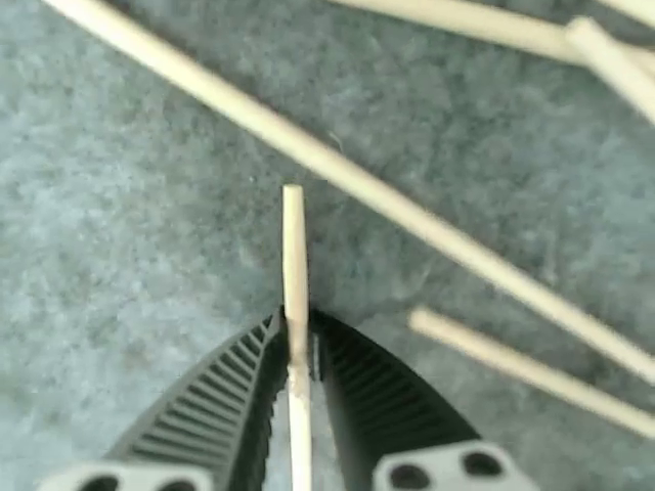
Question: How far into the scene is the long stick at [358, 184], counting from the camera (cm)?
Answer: ~10.6 cm

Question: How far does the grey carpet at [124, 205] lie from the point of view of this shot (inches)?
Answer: ~4.3 in

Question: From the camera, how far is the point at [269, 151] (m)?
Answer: ~0.104 m

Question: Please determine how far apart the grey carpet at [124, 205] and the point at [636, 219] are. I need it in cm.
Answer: ~12.3 cm

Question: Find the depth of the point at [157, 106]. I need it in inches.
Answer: ~3.9 in

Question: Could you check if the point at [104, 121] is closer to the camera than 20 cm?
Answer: yes

